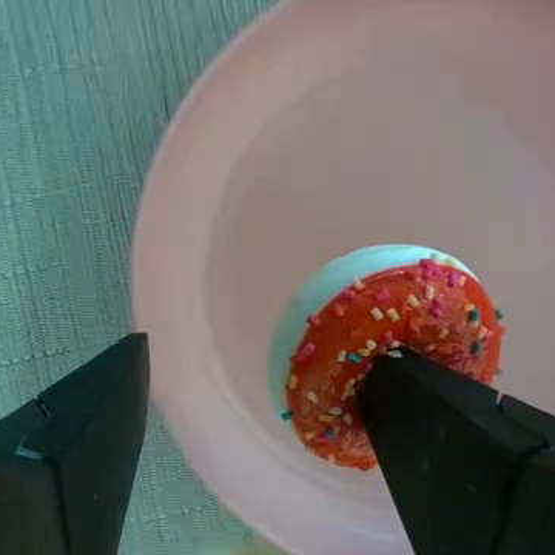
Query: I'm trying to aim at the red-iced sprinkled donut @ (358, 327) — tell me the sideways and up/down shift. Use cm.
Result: 1.6 cm to the right / 1.5 cm up.
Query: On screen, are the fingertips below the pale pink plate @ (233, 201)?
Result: Yes.
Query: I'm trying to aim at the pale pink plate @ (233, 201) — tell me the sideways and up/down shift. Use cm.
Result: 0.4 cm to the left / 2.1 cm up.
